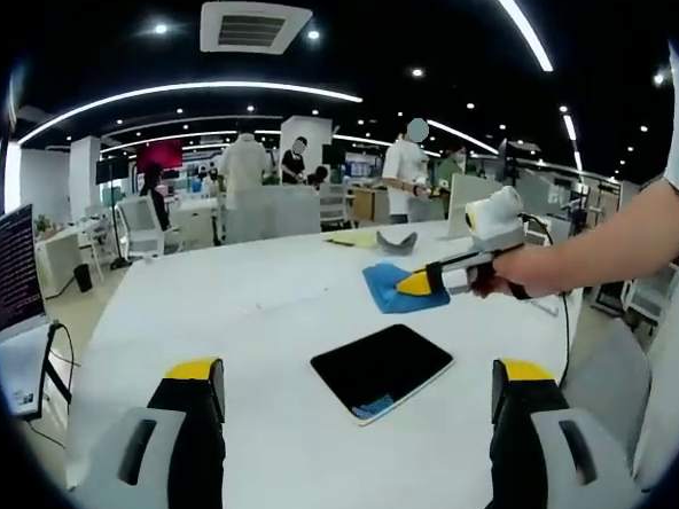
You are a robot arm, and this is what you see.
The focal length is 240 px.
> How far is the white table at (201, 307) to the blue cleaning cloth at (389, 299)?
19.4 inches
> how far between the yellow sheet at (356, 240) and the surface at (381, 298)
33.9 inches
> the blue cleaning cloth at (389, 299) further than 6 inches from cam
yes
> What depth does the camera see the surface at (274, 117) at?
211.9 inches
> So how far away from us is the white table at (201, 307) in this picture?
21.6 inches
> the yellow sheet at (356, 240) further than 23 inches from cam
yes
